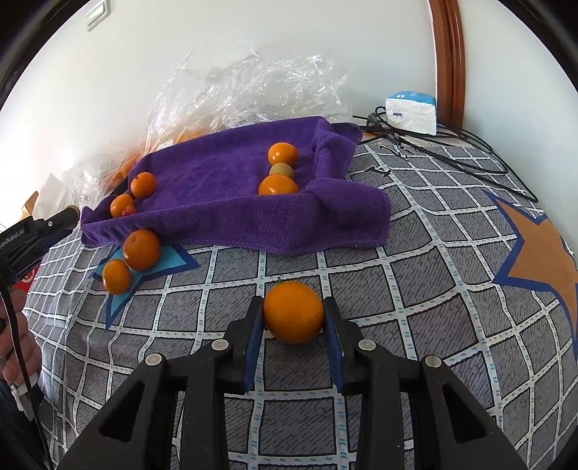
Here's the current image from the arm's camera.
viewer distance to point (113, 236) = 20.1 cm
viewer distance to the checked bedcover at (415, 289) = 12.1 cm
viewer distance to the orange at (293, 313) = 10.0 cm
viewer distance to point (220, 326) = 13.1 cm
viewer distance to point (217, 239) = 17.8 cm
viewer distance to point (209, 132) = 36.6 cm
